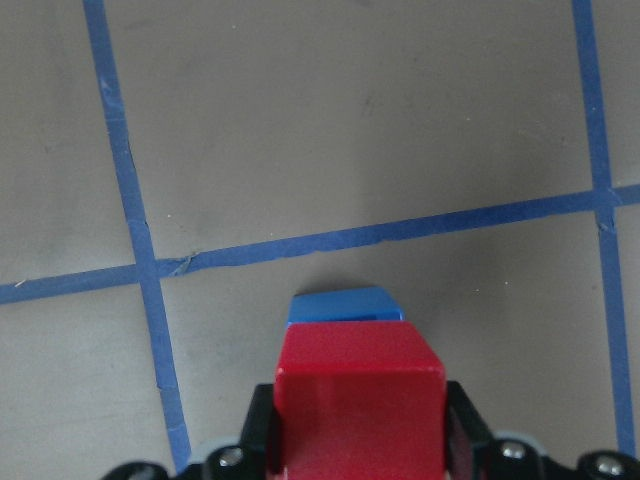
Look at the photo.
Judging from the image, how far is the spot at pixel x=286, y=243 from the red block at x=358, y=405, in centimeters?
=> 11.6
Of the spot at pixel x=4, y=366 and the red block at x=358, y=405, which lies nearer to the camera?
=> red block at x=358, y=405
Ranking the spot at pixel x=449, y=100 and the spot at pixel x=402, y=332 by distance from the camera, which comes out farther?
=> spot at pixel x=449, y=100
